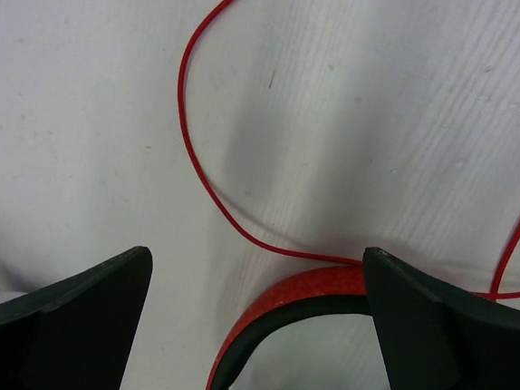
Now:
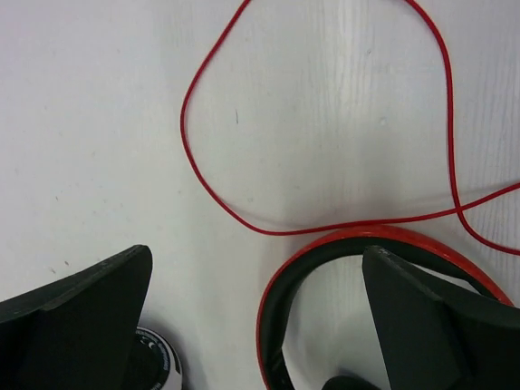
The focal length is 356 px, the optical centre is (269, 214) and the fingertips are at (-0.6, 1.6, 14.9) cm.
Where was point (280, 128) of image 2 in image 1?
[327, 117]
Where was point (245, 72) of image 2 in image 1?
[307, 21]
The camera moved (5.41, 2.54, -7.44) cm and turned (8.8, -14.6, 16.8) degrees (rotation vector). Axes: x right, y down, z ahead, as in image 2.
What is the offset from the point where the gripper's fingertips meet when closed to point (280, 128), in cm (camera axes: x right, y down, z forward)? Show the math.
Match in image 1: (327, 117)
Lens distortion: small
Without the rotation = (327, 117) rotated by (-8.8, 14.6, -16.8) degrees = (397, 142)
Shift in x = 397 − 280 = 117 px
Pixels from centre = 397 − 269 = 128 px
Depth = (focal length × move right − pixels from centre × move ahead) ÷ shift = (356 × 5.41 − 128 × (-7.44)) ÷ 117 = (1925.96 − (-952.32)) ÷ 117 = 2878.28 ÷ 117 = 24.6 cm
Right of the camera = (x − centre x) × depth ÷ focal length = (280 − 269) × 24.6 ÷ 356 = 0.8 cm
Down from the camera = (y − centre y) × depth ÷ focal length = (128 − 214) × 24.6 ÷ 356 = -5.9 cm
From the fingertips = (right, down, depth) − fingertips = (0.8, -5.9, 24.6) − (-0.6, 1.6, 14.9) = (1.4, -7.5, 9.7) cm
Would closing now pinch that exact spot? no
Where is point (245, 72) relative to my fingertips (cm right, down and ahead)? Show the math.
Match in image 1: (307, 21)
Lens distortion: small
Without the rotation = (307, 21) rotated by (-8.8, 14.6, -16.8) degrees = (346, 65)
Shift in x = 346 − 245 = 101 px
Pixels from centre = 346 − 269 = 77 px
Depth = (focal length × move right − pixels from centre × move ahead) ÷ shift = (356 × 5.41 − 77 × (-7.44)) ÷ 101 = (1925.96 − (-572.88)) ÷ 101 = 2498.84 ÷ 101 = 24.7 cm
Right of the camera = (x − centre x) × depth ÷ focal length = (245 − 269) × 24.7 ÷ 356 = -1.7 cm
Down from the camera = (y − centre y) × depth ÷ focal length = (72 − 214) × 24.7 ÷ 356 = -9.9 cm
From the fingertips = (right, down, depth) − fingertips = (-1.7, -9.9, 24.7) − (-0.6, 1.6, 14.9) = (-1.1, -11.5, 9.8) cm
Would closing now pinch that exact spot? no
